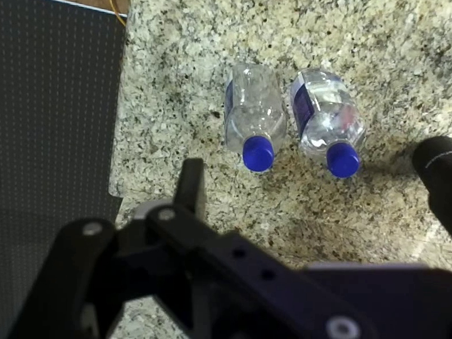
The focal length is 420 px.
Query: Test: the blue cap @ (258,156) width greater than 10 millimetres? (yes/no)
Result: yes
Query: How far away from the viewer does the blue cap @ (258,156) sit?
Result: about 400 millimetres
